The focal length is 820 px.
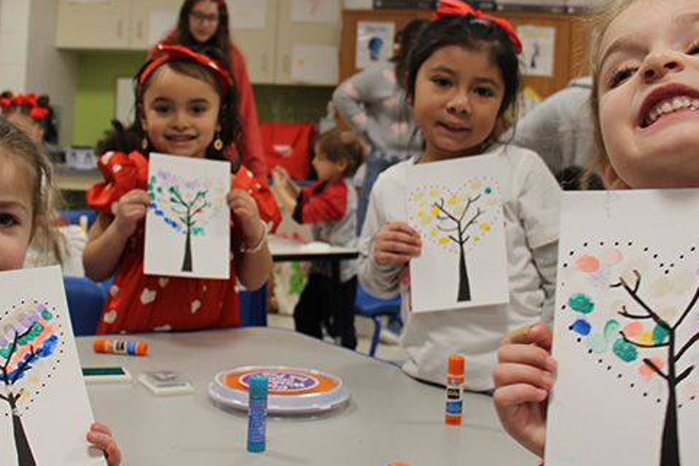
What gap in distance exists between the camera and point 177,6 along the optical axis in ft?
20.1

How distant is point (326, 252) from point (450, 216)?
6.22 ft

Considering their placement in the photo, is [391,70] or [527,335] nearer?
[527,335]

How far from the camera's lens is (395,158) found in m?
4.34

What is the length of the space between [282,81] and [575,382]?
569 centimetres

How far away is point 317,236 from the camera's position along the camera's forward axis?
4.50 metres

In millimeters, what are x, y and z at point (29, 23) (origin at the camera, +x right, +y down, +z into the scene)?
(-2375, -1554, 6005)

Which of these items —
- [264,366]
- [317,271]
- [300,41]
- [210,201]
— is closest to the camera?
[264,366]

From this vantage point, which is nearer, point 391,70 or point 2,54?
point 391,70

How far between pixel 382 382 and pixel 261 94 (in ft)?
17.5

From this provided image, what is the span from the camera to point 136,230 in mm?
1837

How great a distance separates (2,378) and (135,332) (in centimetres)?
97

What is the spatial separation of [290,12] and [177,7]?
2.87 feet

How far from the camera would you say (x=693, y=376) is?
1.95 feet

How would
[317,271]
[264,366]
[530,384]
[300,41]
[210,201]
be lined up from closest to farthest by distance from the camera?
[530,384]
[264,366]
[210,201]
[317,271]
[300,41]

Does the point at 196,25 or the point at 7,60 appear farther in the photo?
the point at 7,60

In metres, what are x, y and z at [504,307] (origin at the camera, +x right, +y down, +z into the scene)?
(0.28, 0.13, 1.49)

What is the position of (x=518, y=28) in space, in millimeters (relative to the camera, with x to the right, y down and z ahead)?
(1123, -1359, 5363)

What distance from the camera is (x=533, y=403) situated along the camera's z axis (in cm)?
66

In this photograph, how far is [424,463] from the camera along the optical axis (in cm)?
102

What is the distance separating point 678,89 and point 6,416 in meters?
0.72

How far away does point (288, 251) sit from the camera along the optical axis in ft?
10.7

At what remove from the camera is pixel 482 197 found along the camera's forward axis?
1.41m
